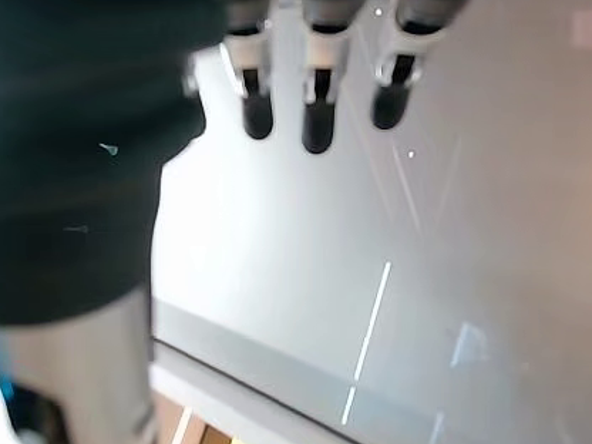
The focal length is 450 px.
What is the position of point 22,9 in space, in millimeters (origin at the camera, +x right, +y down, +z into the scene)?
(-29, -22, 46)

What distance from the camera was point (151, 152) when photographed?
6.2 centimetres

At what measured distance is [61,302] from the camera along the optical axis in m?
0.062

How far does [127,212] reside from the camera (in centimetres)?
6.2

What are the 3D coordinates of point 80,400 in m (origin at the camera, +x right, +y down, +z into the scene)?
(-0.036, 0.030, 0.072)

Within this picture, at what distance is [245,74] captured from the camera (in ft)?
0.533

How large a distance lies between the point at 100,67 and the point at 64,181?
0.014 metres

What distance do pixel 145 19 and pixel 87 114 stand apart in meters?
0.013

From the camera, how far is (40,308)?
0.061 metres

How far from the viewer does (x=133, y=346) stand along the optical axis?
7.7 centimetres

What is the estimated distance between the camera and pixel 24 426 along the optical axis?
71 millimetres

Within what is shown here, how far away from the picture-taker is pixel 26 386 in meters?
0.068

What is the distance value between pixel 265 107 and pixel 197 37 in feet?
0.402

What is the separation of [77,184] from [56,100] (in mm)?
10

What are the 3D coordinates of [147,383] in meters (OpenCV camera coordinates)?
(-0.029, 0.032, 0.085)

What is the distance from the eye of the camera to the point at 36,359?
0.066 metres

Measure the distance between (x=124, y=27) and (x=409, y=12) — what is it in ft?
0.228
